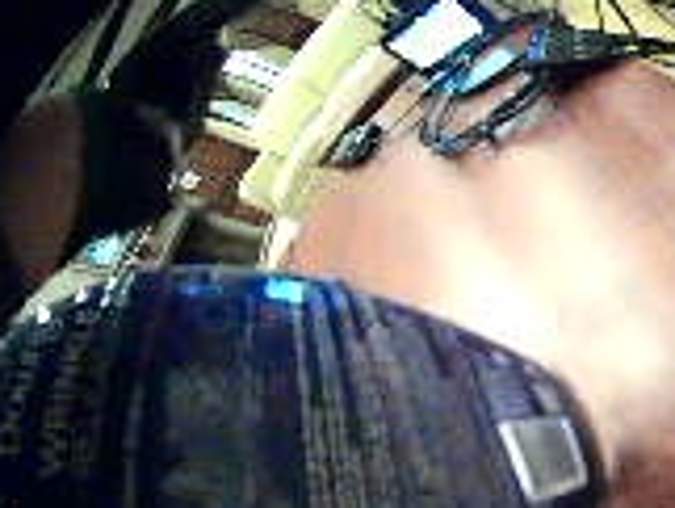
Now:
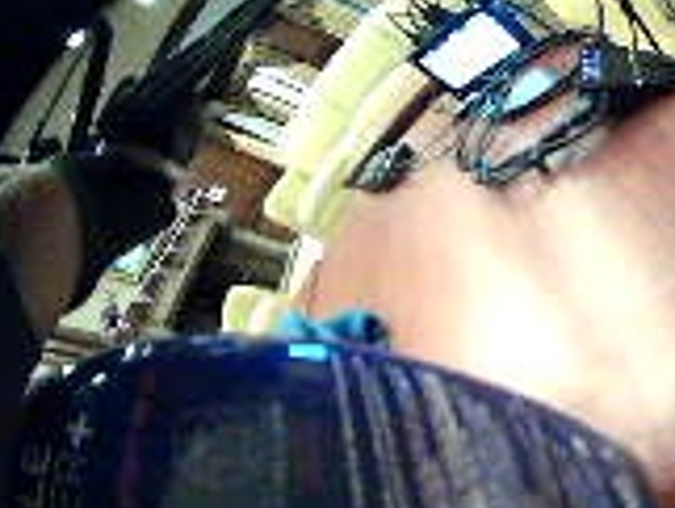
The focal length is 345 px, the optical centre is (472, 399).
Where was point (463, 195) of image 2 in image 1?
[424, 166]
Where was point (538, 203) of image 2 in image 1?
[490, 171]
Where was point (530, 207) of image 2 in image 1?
[483, 176]
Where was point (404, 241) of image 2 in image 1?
[371, 213]
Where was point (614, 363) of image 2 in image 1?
[550, 306]
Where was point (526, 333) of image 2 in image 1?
[475, 287]
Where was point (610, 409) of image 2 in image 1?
[546, 347]
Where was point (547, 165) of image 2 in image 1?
[496, 136]
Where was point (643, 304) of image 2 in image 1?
[577, 254]
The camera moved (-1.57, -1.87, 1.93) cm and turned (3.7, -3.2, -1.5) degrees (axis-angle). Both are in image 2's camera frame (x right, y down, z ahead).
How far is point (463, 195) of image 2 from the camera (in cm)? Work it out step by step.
In image 1: (424, 166)
Lens distortion: too large to triangulate
Depth by eye ≈ 29.4 cm
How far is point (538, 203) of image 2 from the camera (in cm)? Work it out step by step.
In image 1: (490, 171)
Lens distortion: too large to triangulate
Depth by eye ≈ 21.8 cm
